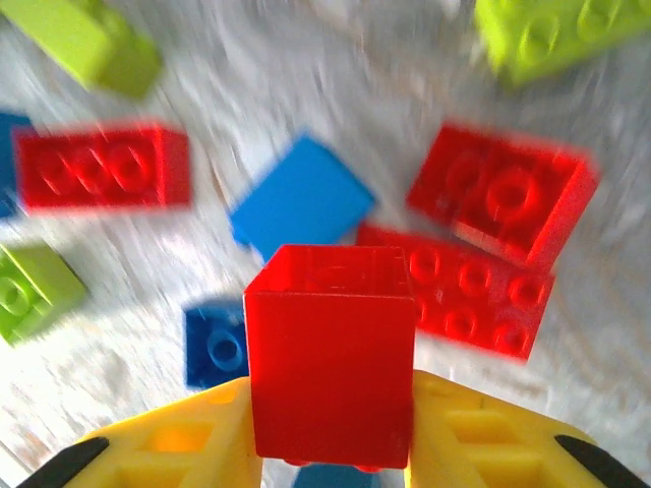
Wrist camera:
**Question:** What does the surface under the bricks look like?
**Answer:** Mottled grey and white

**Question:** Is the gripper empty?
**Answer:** No, it is holding a red brick.

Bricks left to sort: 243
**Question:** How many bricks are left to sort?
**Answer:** 243 bricks

**Question:** How much extra depth does the spot at pixel (296, 194) have over the spot at pixel (446, 383) (m)?
**Answer:** My estimate is 0.041 m.

**Question:** Judging from the image, how far is the spot at pixel (446, 383) from the red lego seen at (331, 356) (m)?
**Answer:** approx 0.026 m

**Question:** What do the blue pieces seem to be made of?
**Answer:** Hard plastic

**Question:** Does the spot at pixel (180, 355) sit beyond the 0.4 m mark from the camera? Yes or no?
**Answer:** No.

**Question:** Report the depth value at the red lego seen at (331, 356). Answer in m.
**Answer:** The depth is 0.076 m.

